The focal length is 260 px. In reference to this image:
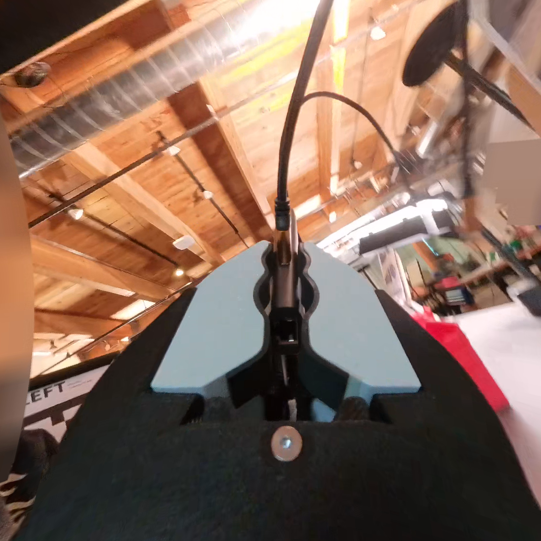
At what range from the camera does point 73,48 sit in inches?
74.77

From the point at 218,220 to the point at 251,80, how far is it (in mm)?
2201

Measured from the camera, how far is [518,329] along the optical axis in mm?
491

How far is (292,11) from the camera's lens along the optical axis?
155.3cm

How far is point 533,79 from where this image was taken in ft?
1.074

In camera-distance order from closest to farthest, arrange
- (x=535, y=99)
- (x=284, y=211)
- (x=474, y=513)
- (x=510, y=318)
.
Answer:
(x=474, y=513)
(x=284, y=211)
(x=535, y=99)
(x=510, y=318)

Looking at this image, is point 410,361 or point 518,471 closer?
point 518,471

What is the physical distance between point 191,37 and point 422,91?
11.498ft

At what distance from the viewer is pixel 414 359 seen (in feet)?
0.227

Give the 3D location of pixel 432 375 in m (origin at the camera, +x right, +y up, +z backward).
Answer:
(0.041, -0.026, -0.065)

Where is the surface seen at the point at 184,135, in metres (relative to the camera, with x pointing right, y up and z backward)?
(-0.707, 1.132, -2.215)

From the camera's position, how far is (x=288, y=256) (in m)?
0.125

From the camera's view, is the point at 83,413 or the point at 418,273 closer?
the point at 83,413

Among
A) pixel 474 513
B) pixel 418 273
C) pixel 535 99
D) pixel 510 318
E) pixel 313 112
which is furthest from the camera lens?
pixel 418 273

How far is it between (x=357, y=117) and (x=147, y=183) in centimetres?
310.7

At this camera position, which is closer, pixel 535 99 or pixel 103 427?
pixel 103 427

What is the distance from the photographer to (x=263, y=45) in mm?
2395

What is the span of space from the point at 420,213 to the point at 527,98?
1.357 feet

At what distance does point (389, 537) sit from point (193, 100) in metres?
3.131

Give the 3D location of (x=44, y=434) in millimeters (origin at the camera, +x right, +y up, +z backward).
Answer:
(-302, -218, -384)

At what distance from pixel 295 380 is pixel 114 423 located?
76 millimetres

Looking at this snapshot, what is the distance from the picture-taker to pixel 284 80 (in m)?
2.150

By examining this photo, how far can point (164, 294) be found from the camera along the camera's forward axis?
5.157 metres
